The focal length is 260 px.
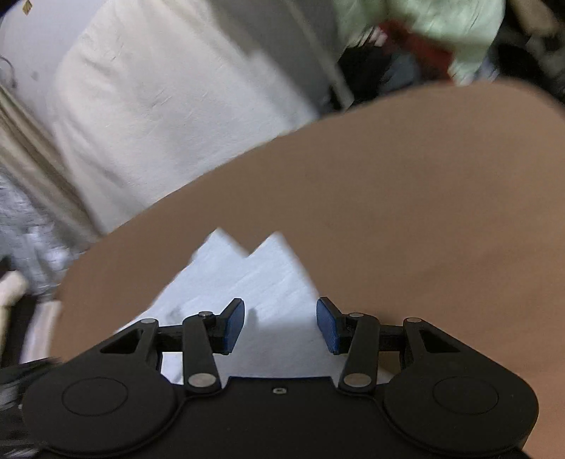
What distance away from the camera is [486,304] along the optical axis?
0.122m

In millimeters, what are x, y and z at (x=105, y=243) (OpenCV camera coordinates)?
(-471, -2, 600)

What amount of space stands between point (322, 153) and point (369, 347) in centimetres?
27.4

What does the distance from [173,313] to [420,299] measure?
0.771ft

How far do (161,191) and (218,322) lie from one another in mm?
683

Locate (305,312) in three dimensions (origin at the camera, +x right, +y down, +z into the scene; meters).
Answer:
(0.019, 0.050, 0.187)

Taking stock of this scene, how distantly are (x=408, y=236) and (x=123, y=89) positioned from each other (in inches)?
30.26

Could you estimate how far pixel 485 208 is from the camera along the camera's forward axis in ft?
0.517

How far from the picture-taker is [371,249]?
19.4cm

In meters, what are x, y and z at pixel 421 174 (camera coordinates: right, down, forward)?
(0.132, -0.064, 0.211)

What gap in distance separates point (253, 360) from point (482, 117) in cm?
34.9

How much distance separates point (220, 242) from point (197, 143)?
0.457 metres

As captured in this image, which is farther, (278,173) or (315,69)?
(315,69)

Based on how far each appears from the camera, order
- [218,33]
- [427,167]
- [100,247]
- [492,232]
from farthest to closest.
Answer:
[100,247], [218,33], [427,167], [492,232]

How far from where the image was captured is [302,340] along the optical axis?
0.174 metres

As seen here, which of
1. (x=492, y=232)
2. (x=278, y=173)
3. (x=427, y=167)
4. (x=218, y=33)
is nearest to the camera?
(x=492, y=232)

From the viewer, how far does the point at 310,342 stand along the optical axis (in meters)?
0.170

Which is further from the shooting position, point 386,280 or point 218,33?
point 218,33

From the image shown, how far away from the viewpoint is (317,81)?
663 millimetres

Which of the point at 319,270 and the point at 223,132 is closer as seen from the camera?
the point at 319,270

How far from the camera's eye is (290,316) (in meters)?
0.191

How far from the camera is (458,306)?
0.437ft

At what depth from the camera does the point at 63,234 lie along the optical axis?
1006mm
